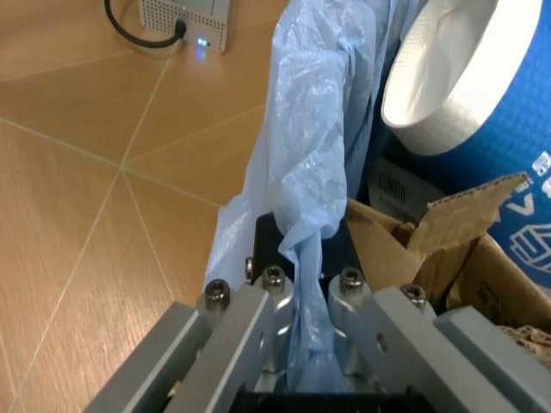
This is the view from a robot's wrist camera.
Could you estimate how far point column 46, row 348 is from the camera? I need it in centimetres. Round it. roughly 28 centimetres
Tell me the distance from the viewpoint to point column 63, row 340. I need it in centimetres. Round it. roughly 28 centimetres
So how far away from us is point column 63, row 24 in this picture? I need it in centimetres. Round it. roughly 42 centimetres
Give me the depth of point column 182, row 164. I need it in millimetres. roughly 390 millimetres
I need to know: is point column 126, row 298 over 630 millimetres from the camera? no
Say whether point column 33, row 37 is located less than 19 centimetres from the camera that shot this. no
